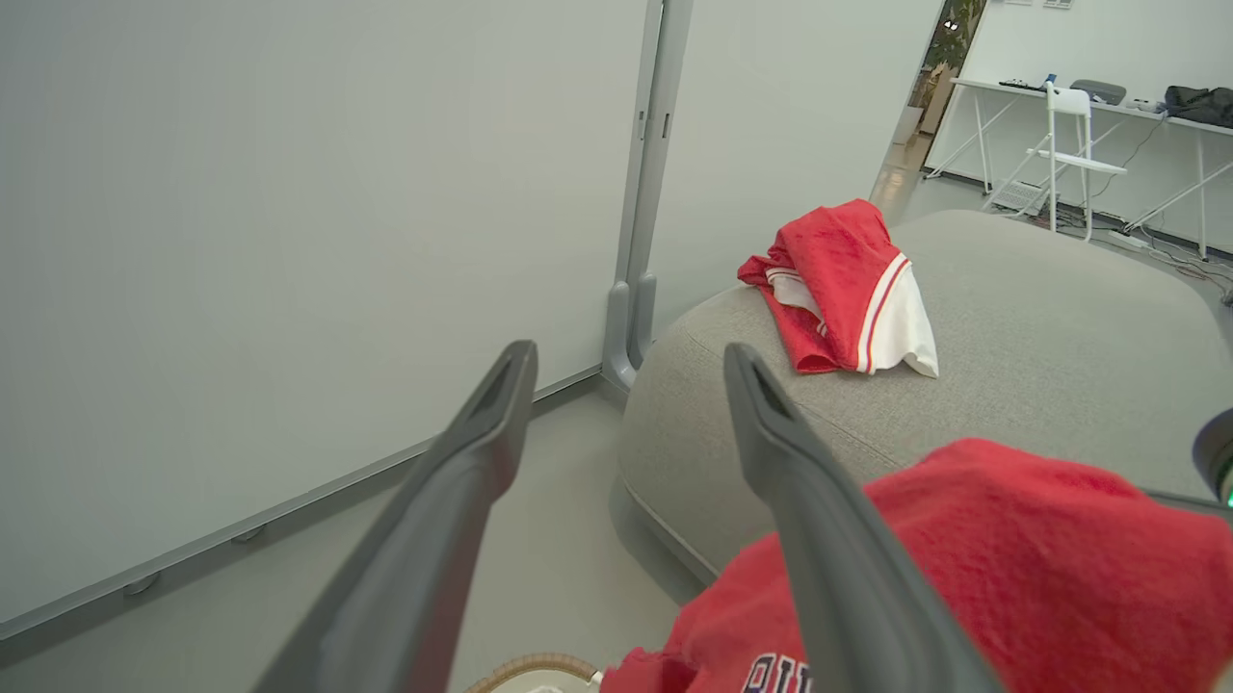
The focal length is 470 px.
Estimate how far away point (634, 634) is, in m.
0.533
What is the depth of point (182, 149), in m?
0.345
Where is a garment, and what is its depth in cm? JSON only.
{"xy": [849, 290], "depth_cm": 43.8}
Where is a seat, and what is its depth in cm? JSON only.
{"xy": [1039, 317], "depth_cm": 52.3}
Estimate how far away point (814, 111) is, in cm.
95.2
